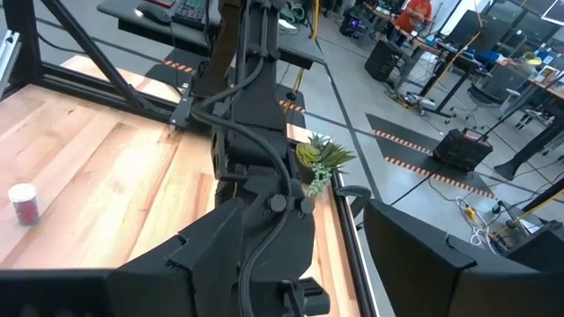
| additional distance the spot at pixel <409, 100> beyond the spot at pixel <279, 130> | 12.8 ft |
| far object the spot at pixel <348, 282> vs the spot at pixel <381, 93> | the spot at pixel <381, 93> |
| sensor-to-spot at pixel <506, 239> distance | 7.9 ft |
| more remote of the spot at pixel <433, 167> and the spot at pixel <350, 60> | the spot at pixel <350, 60> |
